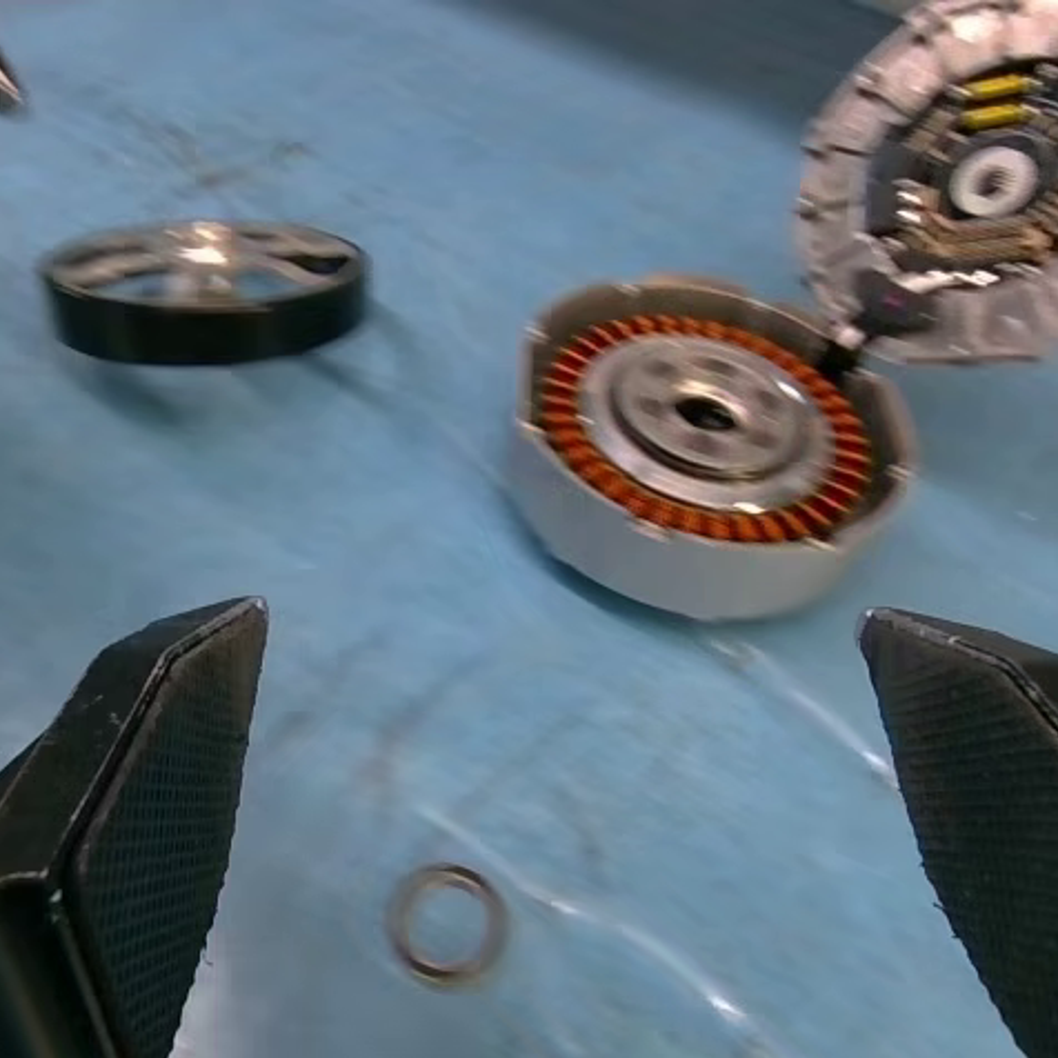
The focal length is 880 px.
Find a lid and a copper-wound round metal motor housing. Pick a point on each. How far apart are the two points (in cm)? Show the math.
Lid: pixel (1001, 156), depth ≈ 19.9 cm
Copper-wound round metal motor housing: pixel (694, 467), depth ≈ 19.0 cm
Offset across the image ≈ 10.4 cm
Depth offset = 19.9 - 19.0 = 0.9 cm
Distance = √(offset across the image² + depth offset²) = √(10.4² + 0.9²) = 10.4 cm
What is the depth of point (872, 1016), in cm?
14.5
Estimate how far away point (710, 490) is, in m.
0.186
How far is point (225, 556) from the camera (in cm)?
19.6
